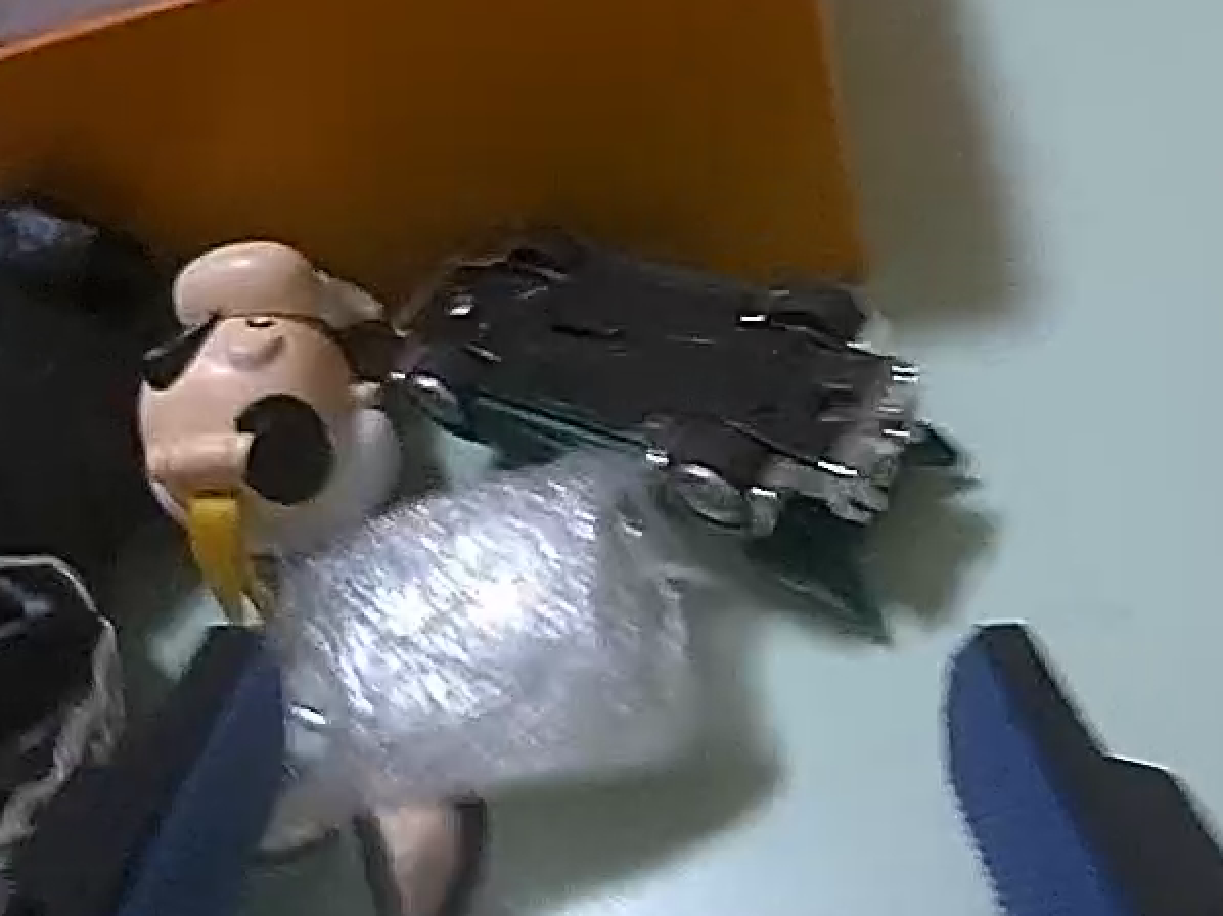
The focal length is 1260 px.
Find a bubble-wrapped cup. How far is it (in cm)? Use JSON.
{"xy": [487, 630], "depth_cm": 13.9}
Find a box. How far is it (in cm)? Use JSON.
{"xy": [303, 78], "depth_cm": 17.9}
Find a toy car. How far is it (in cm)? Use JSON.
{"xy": [692, 385], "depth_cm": 15.8}
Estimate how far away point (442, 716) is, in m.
0.137
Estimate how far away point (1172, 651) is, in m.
0.143
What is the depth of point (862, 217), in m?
0.209
